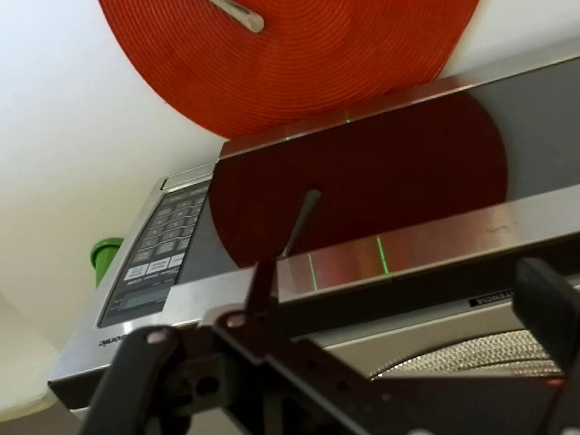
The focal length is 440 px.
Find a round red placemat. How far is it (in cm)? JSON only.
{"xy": [338, 52], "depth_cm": 46.5}
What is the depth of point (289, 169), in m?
0.399
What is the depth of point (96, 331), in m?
0.313
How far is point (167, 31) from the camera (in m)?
0.447
